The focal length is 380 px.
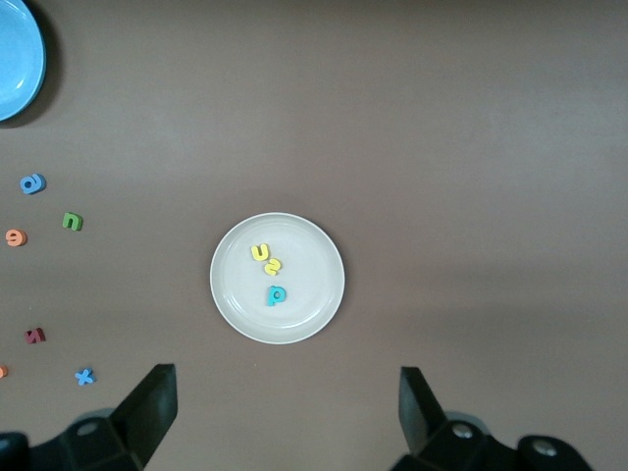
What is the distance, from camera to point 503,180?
0.553 meters

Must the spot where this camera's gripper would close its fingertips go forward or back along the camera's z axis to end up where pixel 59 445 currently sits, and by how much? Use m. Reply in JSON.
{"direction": "back", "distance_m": 0.063}

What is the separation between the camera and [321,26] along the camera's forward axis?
1.746 ft

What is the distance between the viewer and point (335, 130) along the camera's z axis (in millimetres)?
551

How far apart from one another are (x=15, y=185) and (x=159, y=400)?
0.616 meters

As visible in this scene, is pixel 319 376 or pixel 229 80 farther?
pixel 319 376

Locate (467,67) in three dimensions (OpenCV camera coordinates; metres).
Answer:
(0.214, -0.240, 0.533)

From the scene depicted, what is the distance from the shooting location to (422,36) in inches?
20.85

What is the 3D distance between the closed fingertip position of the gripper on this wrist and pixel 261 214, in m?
0.396

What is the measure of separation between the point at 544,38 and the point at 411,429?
1.958 feet

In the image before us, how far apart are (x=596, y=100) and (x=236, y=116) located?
1.684 feet

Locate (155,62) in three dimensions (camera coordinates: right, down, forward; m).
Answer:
(-0.233, -0.253, 0.545)

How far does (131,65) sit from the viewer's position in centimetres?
54.7

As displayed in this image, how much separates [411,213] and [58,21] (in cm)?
58.3

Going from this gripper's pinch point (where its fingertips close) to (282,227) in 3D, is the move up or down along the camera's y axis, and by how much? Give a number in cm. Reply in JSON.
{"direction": "up", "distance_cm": 7.4}

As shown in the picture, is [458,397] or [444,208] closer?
[444,208]

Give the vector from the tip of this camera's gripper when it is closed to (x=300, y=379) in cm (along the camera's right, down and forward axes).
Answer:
(-1.4, 16.8, 44.2)

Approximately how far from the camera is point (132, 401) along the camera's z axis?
0.121 metres

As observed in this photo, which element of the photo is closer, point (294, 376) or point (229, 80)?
point (229, 80)

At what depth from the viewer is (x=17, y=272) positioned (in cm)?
59.6

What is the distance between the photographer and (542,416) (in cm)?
60.1

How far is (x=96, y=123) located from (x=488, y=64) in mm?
575

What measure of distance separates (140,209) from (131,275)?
0.105 meters

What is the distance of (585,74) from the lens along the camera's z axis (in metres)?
0.529

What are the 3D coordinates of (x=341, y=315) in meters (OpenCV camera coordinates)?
(0.039, 0.121, 0.589)
